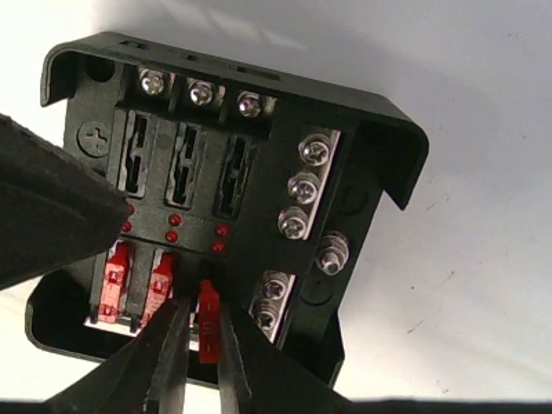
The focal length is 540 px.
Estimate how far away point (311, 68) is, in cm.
14.9
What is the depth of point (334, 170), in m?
0.135
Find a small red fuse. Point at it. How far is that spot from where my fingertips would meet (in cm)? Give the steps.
Where the fingertips would meet: at (191, 312), depth ≈ 14.9 cm
Small red fuse: at (117, 264), depth ≈ 14.5 cm
Ahead = object depth - fingertip depth = 14.5 - 14.9 = -0.4 cm
Right of the fingertips ≈ -2.0 cm
Down from the fingertips ≈ -1.3 cm
Straight-line distance = sqrt(ahead^2 + right^2 + down^2) = sqrt((-0.4)^2 + (-2.0)^2 + (-1.3)^2) = 2.4 cm
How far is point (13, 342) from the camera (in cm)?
20.7
